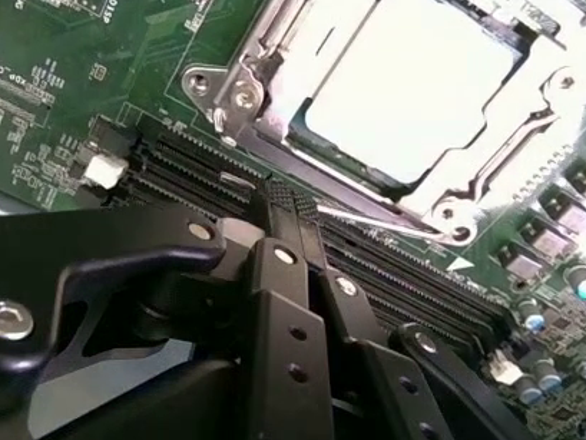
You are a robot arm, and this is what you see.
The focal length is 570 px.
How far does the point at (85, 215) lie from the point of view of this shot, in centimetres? ~9.7 centimetres.
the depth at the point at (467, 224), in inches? ~7.2 inches.
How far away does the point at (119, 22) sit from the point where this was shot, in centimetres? ~14.8 centimetres.
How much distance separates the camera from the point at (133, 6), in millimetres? ~146 millimetres.
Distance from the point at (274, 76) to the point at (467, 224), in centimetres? ~7.8 centimetres.
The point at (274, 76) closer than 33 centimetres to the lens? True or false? True.
